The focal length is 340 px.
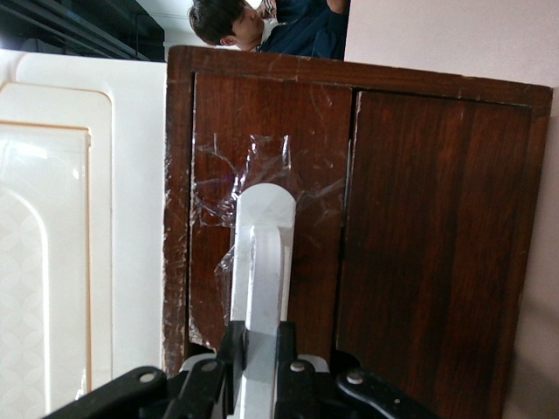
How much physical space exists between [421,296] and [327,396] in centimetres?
11.1

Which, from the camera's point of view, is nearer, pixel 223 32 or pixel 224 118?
pixel 224 118

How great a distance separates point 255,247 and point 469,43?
245 mm

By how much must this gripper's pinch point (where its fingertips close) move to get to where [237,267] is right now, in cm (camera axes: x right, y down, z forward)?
(-1.1, -2.5, 1.2)

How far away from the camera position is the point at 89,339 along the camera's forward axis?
0.19 meters

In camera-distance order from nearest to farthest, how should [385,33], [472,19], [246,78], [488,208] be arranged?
[246,78]
[488,208]
[472,19]
[385,33]

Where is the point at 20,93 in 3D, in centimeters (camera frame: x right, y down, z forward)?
(-13.1, -6.0, 16.8)

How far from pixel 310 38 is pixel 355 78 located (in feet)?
4.05

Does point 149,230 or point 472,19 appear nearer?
point 149,230

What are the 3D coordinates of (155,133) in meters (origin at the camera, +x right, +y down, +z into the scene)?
(-0.067, -0.043, 0.177)

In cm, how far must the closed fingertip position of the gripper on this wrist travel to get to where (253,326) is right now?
1.5

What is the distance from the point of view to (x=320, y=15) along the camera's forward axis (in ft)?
4.02

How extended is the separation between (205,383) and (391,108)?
0.15m

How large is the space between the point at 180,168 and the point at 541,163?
0.20 m

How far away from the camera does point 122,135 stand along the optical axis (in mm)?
176

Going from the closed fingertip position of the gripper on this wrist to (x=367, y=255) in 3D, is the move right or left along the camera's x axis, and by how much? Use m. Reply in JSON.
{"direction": "right", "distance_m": 0.059}

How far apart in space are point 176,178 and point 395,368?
0.17m

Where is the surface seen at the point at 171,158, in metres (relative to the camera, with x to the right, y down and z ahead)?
(-0.056, -0.029, 0.172)

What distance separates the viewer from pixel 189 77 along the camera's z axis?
166 mm

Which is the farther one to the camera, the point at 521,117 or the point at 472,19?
the point at 472,19

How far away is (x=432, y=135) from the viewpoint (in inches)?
7.12

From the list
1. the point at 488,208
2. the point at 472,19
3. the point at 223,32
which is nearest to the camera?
the point at 488,208

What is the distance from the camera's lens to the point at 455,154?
0.18 meters

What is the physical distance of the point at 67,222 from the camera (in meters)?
0.18

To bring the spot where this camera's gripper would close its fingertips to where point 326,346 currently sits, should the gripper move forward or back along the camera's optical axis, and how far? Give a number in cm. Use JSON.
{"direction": "forward", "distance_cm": 3.0}

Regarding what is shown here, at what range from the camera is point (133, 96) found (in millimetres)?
174

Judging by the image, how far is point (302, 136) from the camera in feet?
0.57
